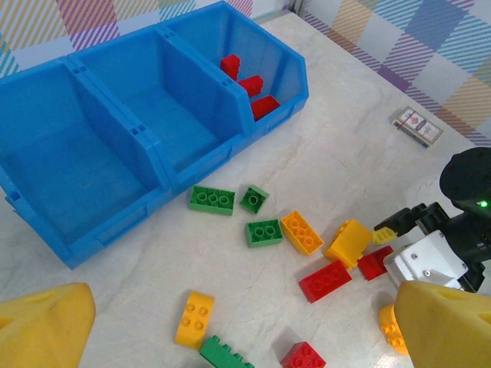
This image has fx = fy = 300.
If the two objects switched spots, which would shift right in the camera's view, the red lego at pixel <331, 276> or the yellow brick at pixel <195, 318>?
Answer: The yellow brick.
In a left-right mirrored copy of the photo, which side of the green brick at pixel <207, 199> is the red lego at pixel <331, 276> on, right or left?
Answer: Left.
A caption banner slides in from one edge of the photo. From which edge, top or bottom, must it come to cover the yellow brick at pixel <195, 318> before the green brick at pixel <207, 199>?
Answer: Bottom.
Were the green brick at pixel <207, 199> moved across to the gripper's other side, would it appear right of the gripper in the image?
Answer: Yes.
